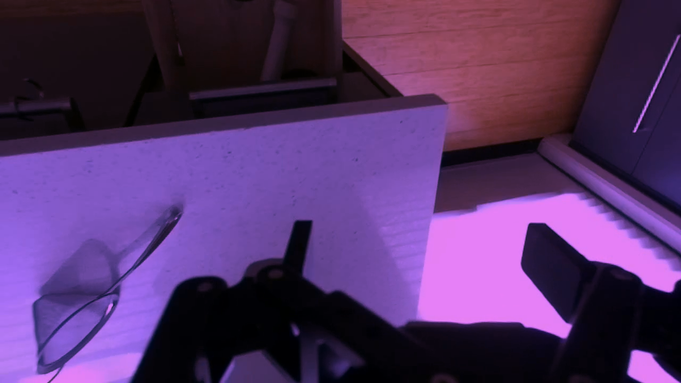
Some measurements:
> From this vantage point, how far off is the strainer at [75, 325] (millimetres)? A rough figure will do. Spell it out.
Four hundred sixty-seven millimetres
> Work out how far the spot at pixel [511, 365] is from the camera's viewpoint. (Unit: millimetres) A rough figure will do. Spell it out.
Eighty-three millimetres
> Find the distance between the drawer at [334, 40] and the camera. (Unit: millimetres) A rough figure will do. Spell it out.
Five hundred ninety-five millimetres
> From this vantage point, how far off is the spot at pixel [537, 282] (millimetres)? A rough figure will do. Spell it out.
One hundred forty-nine millimetres
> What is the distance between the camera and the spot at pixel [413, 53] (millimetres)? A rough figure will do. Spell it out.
One thousand three hundred seventy-one millimetres
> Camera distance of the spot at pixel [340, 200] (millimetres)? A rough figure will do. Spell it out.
Four hundred eighty-six millimetres
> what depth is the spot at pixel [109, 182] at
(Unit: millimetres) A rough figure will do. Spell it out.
Three hundred ninety-two millimetres
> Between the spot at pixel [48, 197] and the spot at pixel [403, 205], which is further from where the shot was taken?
The spot at pixel [403, 205]
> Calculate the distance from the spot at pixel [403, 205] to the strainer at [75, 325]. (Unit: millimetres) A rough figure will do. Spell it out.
Four hundred twenty-seven millimetres
